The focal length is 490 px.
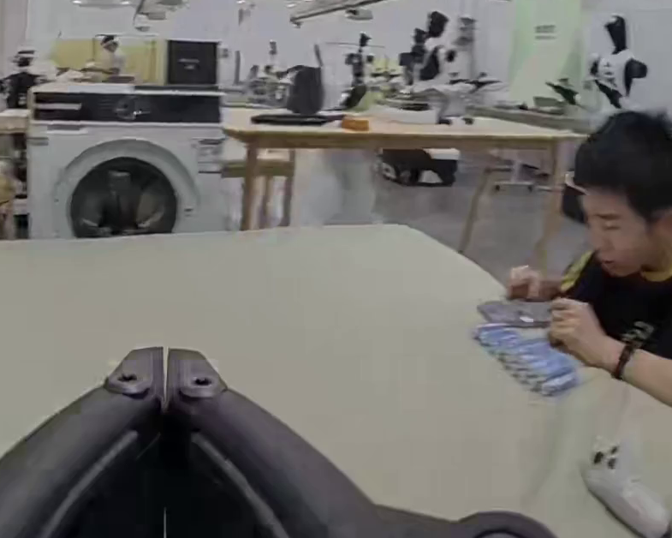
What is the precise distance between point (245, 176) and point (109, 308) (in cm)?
100.3

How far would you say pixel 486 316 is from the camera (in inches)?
32.02

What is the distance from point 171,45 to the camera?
705.9cm

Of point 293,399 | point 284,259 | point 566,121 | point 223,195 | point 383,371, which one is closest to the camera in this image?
point 293,399

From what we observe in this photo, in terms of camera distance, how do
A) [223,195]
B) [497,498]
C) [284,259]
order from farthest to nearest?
[223,195], [284,259], [497,498]

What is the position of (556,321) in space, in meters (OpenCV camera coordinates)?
(0.352, 0.097, 0.752)

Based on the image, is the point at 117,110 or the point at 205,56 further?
the point at 205,56

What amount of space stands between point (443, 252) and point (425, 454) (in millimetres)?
635

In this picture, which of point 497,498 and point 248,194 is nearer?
point 497,498

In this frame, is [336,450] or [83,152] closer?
[336,450]

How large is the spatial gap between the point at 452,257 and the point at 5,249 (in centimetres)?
91.5

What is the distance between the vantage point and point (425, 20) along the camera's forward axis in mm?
6281

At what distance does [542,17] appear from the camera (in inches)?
181.20

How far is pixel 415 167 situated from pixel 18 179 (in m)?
3.551

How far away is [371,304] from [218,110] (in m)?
0.889

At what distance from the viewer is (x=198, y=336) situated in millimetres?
648

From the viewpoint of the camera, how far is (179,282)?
788mm

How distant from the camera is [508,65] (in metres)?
5.144

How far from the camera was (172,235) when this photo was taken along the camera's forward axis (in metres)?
0.989

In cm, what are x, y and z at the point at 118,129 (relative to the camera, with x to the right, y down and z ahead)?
(-62.0, -39.4, 126.0)

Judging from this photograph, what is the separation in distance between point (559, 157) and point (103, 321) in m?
2.217

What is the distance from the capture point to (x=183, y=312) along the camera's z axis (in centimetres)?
69.9

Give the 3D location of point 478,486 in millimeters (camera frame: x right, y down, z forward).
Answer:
(152, 216, 462)
